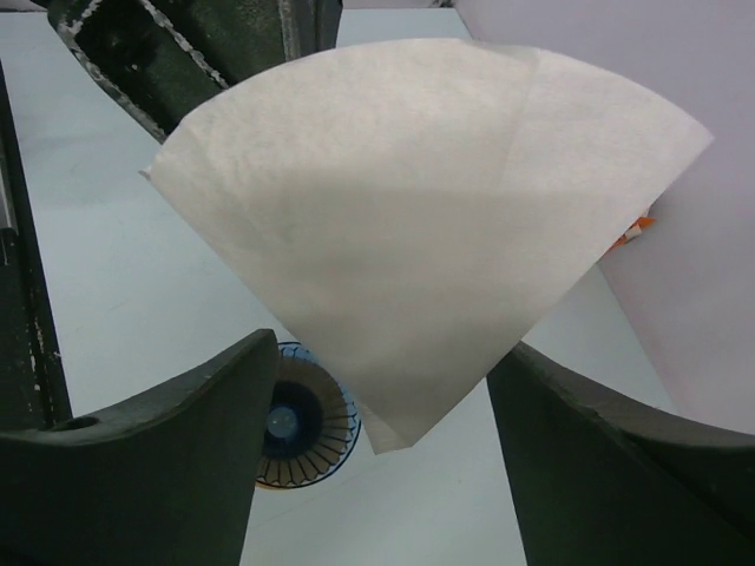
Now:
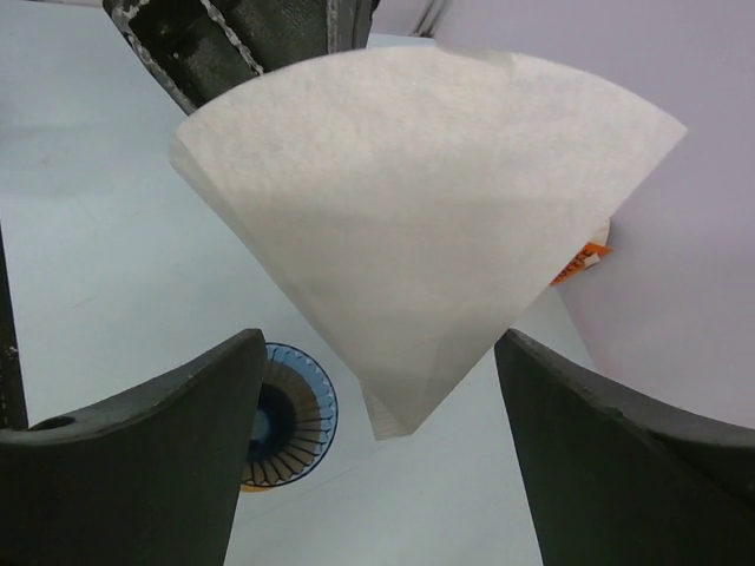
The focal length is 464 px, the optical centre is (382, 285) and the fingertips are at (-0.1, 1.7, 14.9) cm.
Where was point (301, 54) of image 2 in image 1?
[260, 53]
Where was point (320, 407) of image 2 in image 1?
[346, 404]
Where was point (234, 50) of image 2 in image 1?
[187, 56]
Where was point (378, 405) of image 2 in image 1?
[375, 418]
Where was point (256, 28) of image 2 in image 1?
[211, 29]
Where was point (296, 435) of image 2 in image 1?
[323, 433]
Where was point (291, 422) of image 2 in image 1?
[318, 420]
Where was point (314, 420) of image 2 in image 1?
[340, 417]
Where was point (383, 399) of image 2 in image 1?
[381, 412]
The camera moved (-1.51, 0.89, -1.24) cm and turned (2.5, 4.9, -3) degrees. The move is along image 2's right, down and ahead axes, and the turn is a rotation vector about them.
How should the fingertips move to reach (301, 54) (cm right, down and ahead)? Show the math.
Same point in image 1: (260, 53)
Lens distortion: small
Without the rotation = (260, 53) rotated by (-2.5, -4.9, 3) degrees = (232, 65)
Disparity in x = 232 - 301 = -69 px
Pixels from centre = 232 - 382 = -150 px
Depth = (focal length * move right - pixels from centre * move ahead) / disparity = (464 * (-1.51) - (-150) * (-1.24)) / (-69) = (-700.64 - 186) / (-69) = -886.64 / (-69) = 12.8 cm
Right of the camera = (x - centre x) * depth / focal length = (301 - 382) * 12.8 / 464 = -2.2 cm
Down from the camera = (y - centre y) * depth / focal length = (54 - 285) * 12.8 / 464 = -6.4 cm
From the fingertips = (right, down, depth) - fingertips = (-2.2, -6.4, 12.8) - (-0.1, 1.7, 14.9) = (-2.1, -8.1, -2.1) cm
Is that point where the fingertips would close? no
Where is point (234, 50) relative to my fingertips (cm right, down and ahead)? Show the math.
Same point in image 1: (187, 56)
Lens distortion: small
Without the rotation = (187, 56) rotated by (-2.5, -4.9, 3) degrees = (155, 61)
Disparity in x = 155 - 234 = -79 px
Pixels from centre = 155 - 382 = -227 px
Depth = (focal length * move right - pixels from centre * move ahead) / disparity = (464 * (-1.51) - (-227) * (-1.24)) / (-79) = (-700.64 - 281.48) / (-79) = -982.12 / (-79) = 12.4 cm
Right of the camera = (x - centre x) * depth / focal length = (234 - 382) * 12.4 / 464 = -4.0 cm
Down from the camera = (y - centre y) * depth / focal length = (50 - 285) * 12.4 / 464 = -6.3 cm
From the fingertips = (right, down, depth) - fingertips = (-4.0, -6.3, 12.4) - (-0.1, 1.7, 14.9) = (-3.9, -8.0, -2.5) cm
Is that point where the fingertips would close? no
